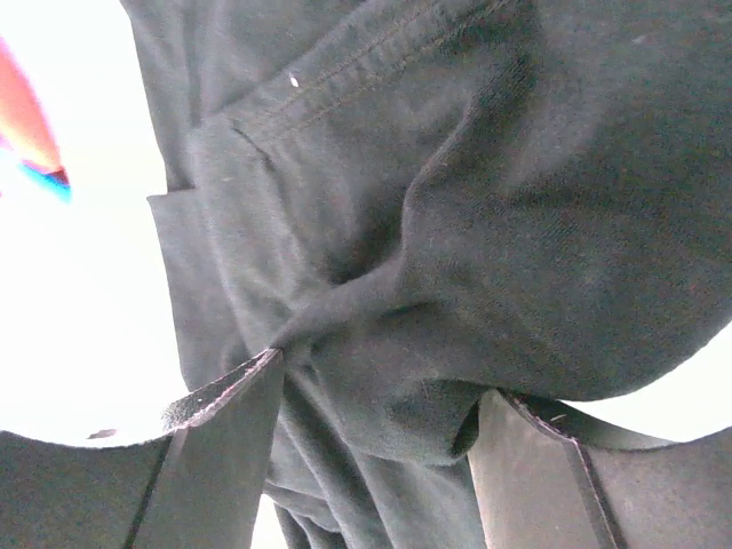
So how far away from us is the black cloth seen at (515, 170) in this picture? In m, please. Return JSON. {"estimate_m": 0.104}
